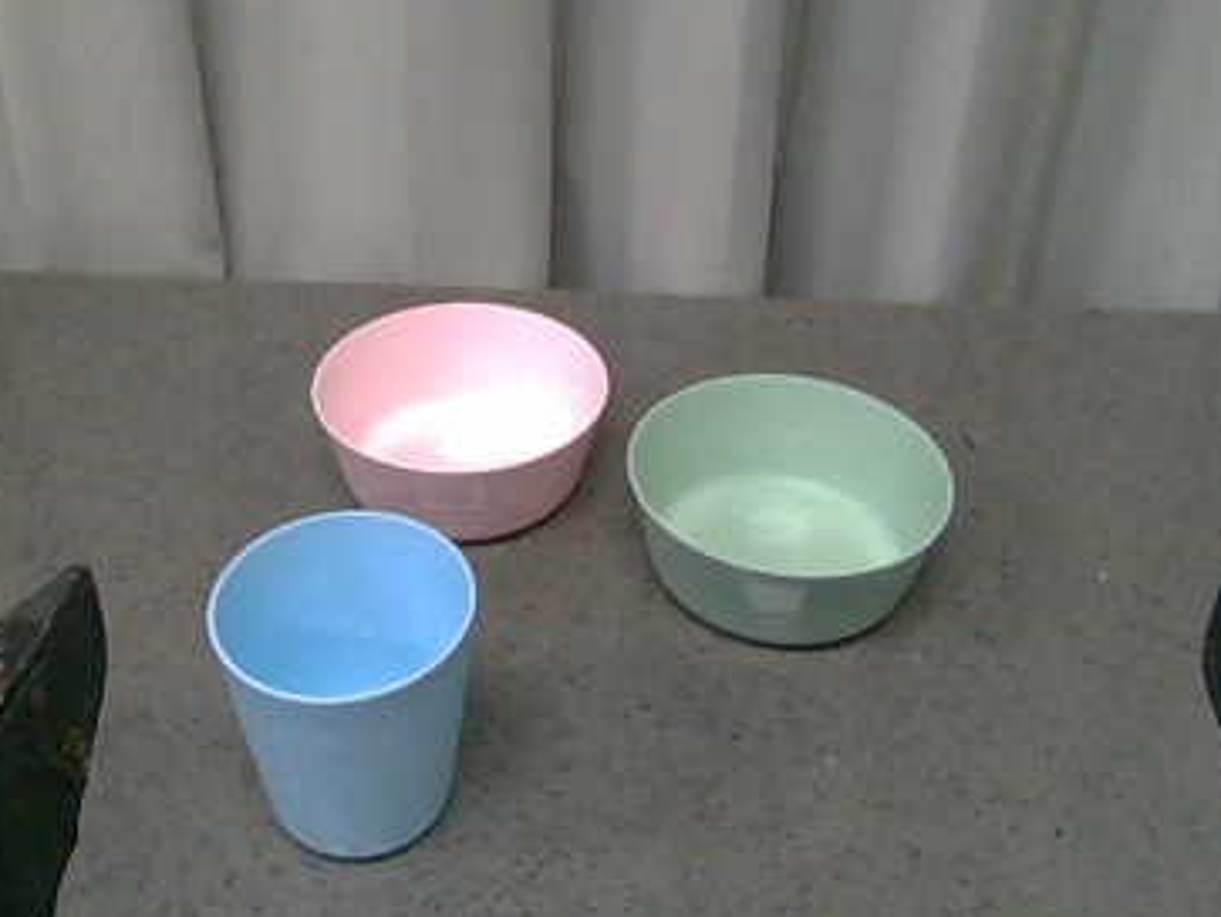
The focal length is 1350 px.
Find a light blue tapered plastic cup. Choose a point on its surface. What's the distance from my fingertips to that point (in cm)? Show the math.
Where the fingertips would meet: pixel (623, 604), depth ~ 10.0 cm
Light blue tapered plastic cup: pixel (338, 615), depth ~ 42.9 cm
Forward = object depth - fingertip depth = 42.9 - 10.0 = 32.9 cm
Right of the fingertips ~ -6.5 cm
Down from the fingertips ~ 7.7 cm
Total distance = sqrt(forward**2 + right**2 + down**2) = sqrt(32.9**2 + (-6.5)**2 + 7.7**2) = 34.4 cm
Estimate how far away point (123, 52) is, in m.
0.64
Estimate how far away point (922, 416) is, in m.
0.60
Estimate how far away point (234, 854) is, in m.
0.41
